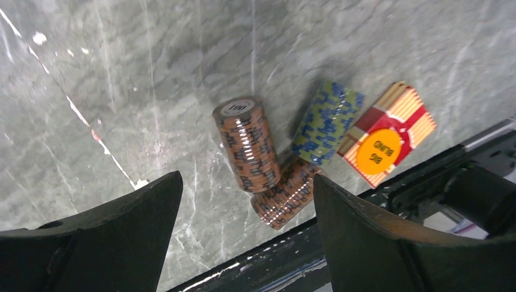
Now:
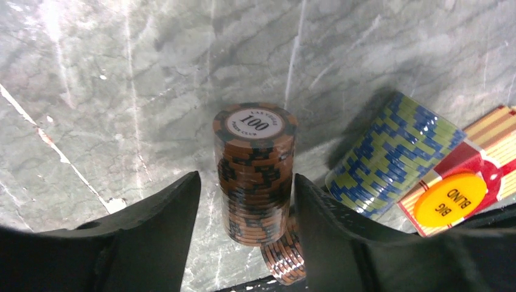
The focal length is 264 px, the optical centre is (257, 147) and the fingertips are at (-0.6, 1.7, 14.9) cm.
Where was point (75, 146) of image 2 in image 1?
[114, 140]
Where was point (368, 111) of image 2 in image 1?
[308, 94]
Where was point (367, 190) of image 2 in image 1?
[315, 142]
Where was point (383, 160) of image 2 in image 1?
[320, 119]
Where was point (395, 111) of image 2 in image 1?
[321, 89]
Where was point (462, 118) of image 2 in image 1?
[373, 93]
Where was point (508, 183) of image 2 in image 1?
[414, 134]
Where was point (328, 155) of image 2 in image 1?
[288, 130]
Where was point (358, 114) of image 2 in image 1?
[302, 97]
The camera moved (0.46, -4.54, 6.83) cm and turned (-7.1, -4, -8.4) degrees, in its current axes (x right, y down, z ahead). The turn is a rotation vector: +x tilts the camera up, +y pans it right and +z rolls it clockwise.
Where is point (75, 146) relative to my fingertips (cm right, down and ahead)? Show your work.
Same point in image 1: (114, 140)
Lens distortion: small
With the camera's turn undone = (114, 140) rotated by (7.1, 4, 8.4) degrees = (140, 89)
Shift in x = 140 - 75 = 65 px
Pixels from centre = 140 - 257 = -117 px
Depth = (focal length * move right - pixels from centre * move ahead) / shift = (264 * 0.46 - (-117) * 6.83) / 65 = (121.44 - (-799.11)) / 65 = 920.55 / 65 = 14.2 cm
Right of the camera = (x - centre x) * depth / focal length = (75 - 257) * 14.2 / 264 = -9.8 cm
Down from the camera = (y - centre y) * depth / focal length = (146 - 147) * 14.2 / 264 = -0.1 cm
Offset = (right, down, depth) - fingertips = (-9.8, -0.1, 14.2) - (-0.6, 1.7, 14.9) = (-9.2, -1.8, -0.7) cm
Would closing now pinch that exact spot? no
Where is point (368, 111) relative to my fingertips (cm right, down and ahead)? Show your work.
Same point in image 1: (308, 94)
Lens distortion: small
With the camera's turn undone = (308, 94) rotated by (7.1, 4, 8.4) degrees = (339, 68)
Shift in y = 68 - 111 = -43 px
Pixels from centre = 68 - 147 = -79 px
Depth = (focal length * move down - pixels from centre * move ahead) / shift = (264 * (-4.54) - (-79) * 6.83) / (-43) = (-1198.56 - (-539.57)) / (-43) = -658.99 / (-43) = 15.3 cm
Right of the camera = (x - centre x) * depth / focal length = (368 - 257) * 15.3 / 264 = 6.4 cm
Down from the camera = (y - centre y) * depth / focal length = (111 - 147) * 15.3 / 264 = -2.1 cm
Offset = (right, down, depth) - fingertips = (6.4, -2.1, 15.3) - (-0.6, 1.7, 14.9) = (7.0, -3.8, 0.4) cm
Would closing now pinch that exact spot? no
